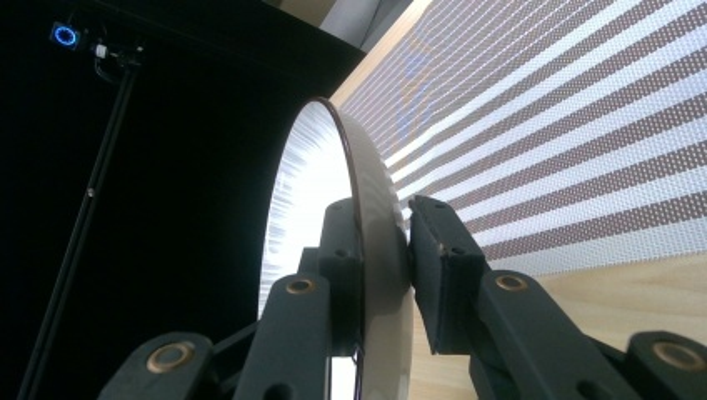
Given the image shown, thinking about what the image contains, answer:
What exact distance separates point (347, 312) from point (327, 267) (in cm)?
1.0

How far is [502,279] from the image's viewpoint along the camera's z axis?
70mm

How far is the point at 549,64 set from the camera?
24.6 centimetres

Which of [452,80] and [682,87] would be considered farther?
[452,80]

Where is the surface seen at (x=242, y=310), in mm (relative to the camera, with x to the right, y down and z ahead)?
(-424, 428, 1391)

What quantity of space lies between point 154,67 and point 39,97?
14.84 inches

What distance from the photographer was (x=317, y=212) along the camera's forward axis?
0.213 meters

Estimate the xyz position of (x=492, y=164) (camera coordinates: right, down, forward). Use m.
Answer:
(0.105, -0.027, 0.272)

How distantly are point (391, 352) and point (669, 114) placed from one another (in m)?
0.194

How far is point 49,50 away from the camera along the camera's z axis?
1213 millimetres

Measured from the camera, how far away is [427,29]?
0.392m

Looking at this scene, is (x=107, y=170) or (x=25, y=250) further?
(x=107, y=170)

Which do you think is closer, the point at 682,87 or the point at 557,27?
the point at 682,87

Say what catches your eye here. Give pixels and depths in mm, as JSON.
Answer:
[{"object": "bowl", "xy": [334, 182], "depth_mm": 200}]

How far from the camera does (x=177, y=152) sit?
1375mm

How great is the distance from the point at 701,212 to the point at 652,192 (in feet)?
0.068

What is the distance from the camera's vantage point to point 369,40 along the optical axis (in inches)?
82.98

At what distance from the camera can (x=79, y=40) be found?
125.4 centimetres
